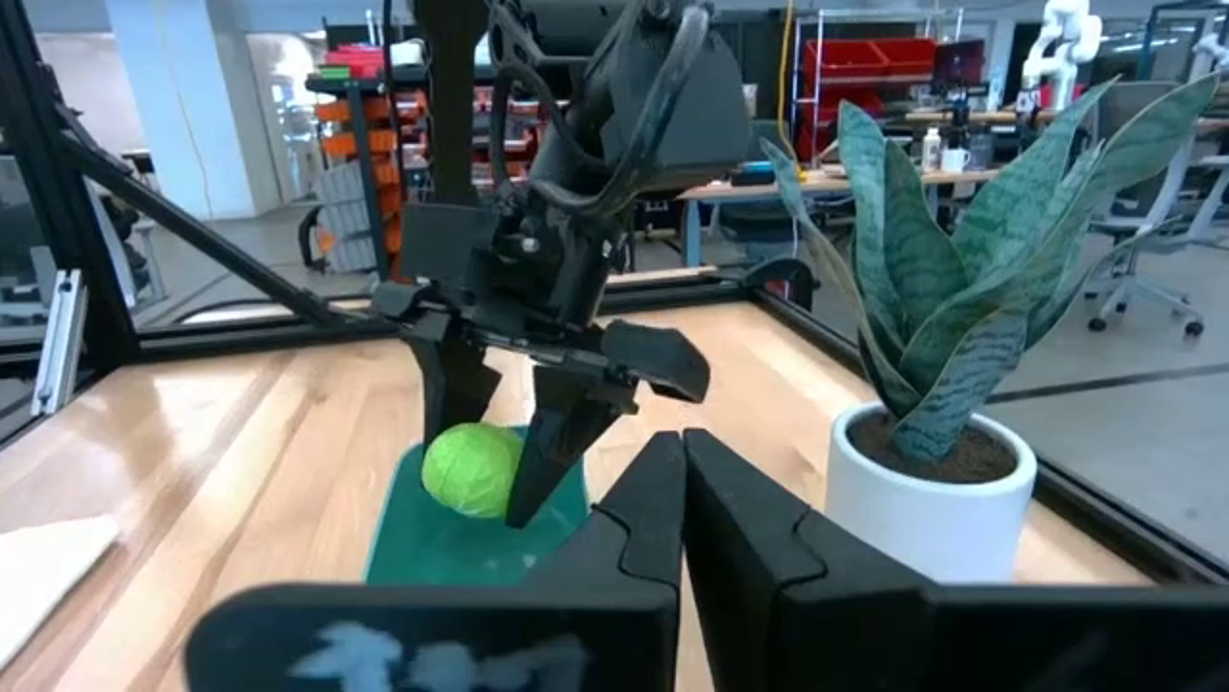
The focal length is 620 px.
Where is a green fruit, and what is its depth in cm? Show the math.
Position in the image: (471, 460)
Opposite edges: (425, 456), (512, 479)
Size in pixels = √((512 − 425)² + (479 − 456)²) = 90 px
Actual size ≈ 4.2 cm
Depth = focal length × actual size ÷ size in pixels = 620 × 4.2 ÷ 90 = 28.9 cm
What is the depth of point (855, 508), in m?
0.307
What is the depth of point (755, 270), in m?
0.793
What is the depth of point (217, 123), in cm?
461.4
